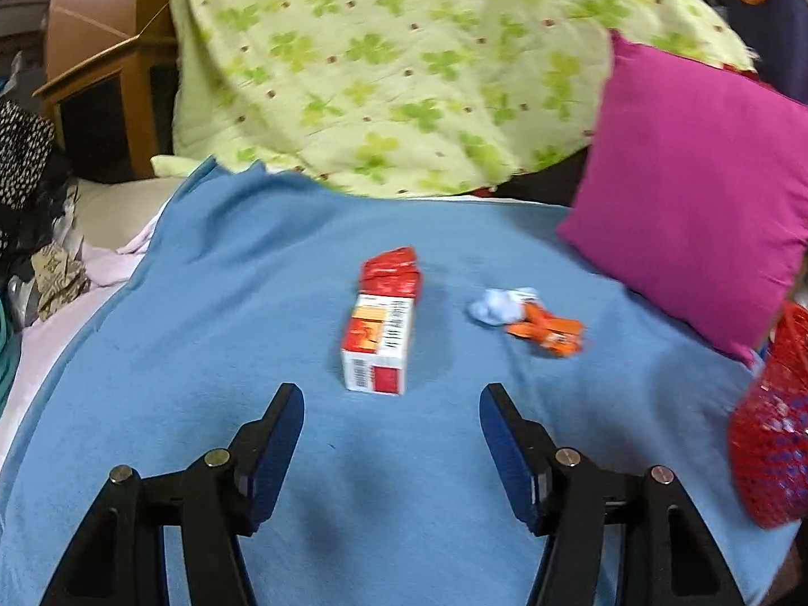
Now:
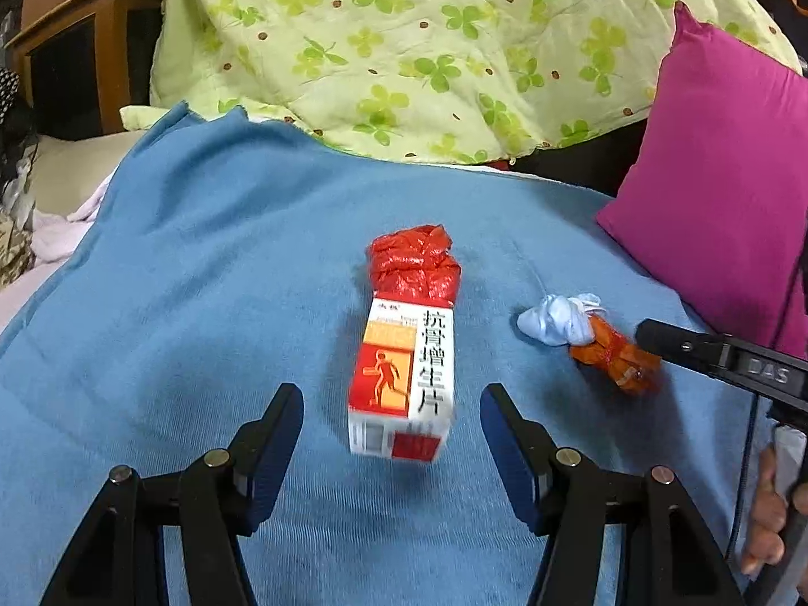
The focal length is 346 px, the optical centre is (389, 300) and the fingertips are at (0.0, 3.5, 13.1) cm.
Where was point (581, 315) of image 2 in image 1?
[514, 302]
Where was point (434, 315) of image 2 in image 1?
[398, 302]
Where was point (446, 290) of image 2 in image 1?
[409, 289]
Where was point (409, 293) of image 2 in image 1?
[383, 291]
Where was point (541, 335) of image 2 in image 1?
[484, 318]
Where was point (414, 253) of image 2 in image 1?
[390, 265]
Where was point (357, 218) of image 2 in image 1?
[356, 245]
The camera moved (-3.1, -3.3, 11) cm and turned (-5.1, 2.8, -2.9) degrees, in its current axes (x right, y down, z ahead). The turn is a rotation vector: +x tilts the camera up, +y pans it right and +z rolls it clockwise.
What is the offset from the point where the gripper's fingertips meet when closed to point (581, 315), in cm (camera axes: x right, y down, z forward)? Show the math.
Same point in image 1: (514, 302)
Lens distortion: too large to triangulate
Depth by eye ~ 21.8 cm
Right of the camera ~ 13.7 cm
Down from the camera ~ 1.1 cm
Offset = (right, down, depth) - fingertips = (13.7, 1.1, 21.8) - (0.0, 3.5, 13.1) = (13.7, -2.4, 8.7) cm
If I closed now, would that point be between the fingertips? no
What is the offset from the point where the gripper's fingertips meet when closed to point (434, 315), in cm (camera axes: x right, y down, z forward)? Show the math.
Same point in image 1: (398, 302)
Lens distortion: small
Corrected for the turn = (398, 302) rotated by (5.1, -2.8, 2.9) degrees = (382, 271)
Shift in x = 382 - 434 = -52 px
Pixels from centre = 382 - 389 = -7 px
Depth = (focal length * move right - pixels from centre * move ahead) / shift = (346 * (-3.1) - (-7) * 11) / (-52) = (-1072.6 - (-77)) / (-52) = -995.6 / (-52) = 19.1 cm
Right of the camera = (x - centre x) * depth / focal length = (434 - 389) * 19.1 / 346 = 2.5 cm
Down from the camera = (y - centre y) * depth / focal length = (315 - 300) * 19.1 / 346 = 0.8 cm
Offset = (right, down, depth) - fingertips = (2.5, 0.8, 19.1) - (0.0, 3.5, 13.1) = (2.5, -2.7, 6.0) cm
If I closed now, would that point be between the fingertips? no
